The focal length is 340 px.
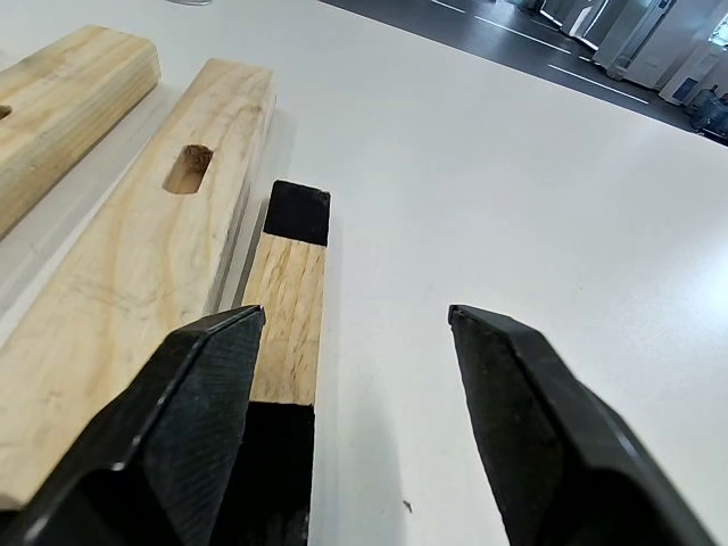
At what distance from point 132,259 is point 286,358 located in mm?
54

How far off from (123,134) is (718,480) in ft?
0.957

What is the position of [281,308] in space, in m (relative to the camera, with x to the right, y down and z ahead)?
(-0.027, 0.005, 0.116)

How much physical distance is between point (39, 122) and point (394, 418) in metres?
0.159

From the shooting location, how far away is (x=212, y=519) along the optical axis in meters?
0.068

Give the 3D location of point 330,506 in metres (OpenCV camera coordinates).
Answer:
(-0.008, 0.057, 0.094)

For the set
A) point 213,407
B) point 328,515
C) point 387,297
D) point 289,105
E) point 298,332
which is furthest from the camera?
point 289,105

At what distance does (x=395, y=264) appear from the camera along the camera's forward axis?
16.0cm

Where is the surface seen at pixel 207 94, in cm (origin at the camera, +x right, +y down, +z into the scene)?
(-7.1, -9.3, 16.1)

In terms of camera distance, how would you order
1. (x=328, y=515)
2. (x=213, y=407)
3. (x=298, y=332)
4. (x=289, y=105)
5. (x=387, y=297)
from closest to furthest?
1. (x=213, y=407)
2. (x=328, y=515)
3. (x=298, y=332)
4. (x=387, y=297)
5. (x=289, y=105)

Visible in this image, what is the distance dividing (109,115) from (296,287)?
0.407 feet

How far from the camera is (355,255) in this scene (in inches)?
6.13

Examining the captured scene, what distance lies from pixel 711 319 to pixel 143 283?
0.290m

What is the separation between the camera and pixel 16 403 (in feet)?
0.246

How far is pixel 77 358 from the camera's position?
84mm

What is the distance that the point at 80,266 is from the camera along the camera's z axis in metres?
0.098

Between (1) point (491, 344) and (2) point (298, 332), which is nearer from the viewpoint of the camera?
(1) point (491, 344)

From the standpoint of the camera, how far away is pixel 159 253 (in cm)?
10.7

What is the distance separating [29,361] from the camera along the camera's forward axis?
8.1 cm

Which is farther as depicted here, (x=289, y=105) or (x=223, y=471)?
(x=289, y=105)

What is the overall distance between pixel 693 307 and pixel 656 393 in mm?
91

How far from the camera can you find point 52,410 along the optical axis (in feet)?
0.249

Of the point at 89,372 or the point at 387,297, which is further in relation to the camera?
the point at 387,297
